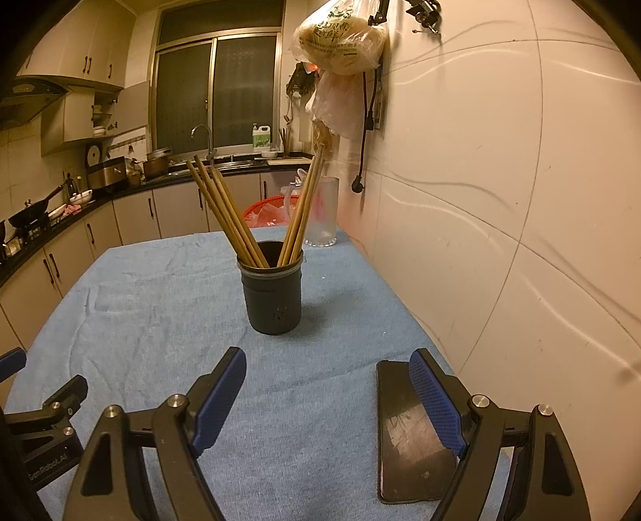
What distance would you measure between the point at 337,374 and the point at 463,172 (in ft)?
1.187

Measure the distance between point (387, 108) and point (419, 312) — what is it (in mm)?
520

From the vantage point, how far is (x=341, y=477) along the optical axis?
151mm

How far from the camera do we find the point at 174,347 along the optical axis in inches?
10.79

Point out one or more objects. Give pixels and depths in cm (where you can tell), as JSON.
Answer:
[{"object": "clear jug", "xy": [322, 215]}, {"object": "black phone", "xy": [411, 434], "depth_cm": 17.9}]

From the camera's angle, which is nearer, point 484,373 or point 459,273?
point 484,373

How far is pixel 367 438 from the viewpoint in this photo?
18.7cm

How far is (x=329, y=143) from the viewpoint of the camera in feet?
3.541

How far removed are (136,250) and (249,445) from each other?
594 mm

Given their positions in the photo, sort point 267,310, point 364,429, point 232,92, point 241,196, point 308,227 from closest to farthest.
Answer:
point 364,429 → point 267,310 → point 308,227 → point 241,196 → point 232,92

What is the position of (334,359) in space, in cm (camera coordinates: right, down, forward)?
(1.7, 11.7, 27.8)

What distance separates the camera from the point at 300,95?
1.635m

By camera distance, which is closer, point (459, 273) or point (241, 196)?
point (459, 273)

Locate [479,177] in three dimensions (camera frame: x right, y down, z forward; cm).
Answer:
(24.2, -13.4, 31.2)

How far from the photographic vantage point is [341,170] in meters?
0.980

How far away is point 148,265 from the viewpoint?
0.466 metres

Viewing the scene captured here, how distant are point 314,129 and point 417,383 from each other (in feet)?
4.111

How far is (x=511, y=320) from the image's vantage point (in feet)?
0.873
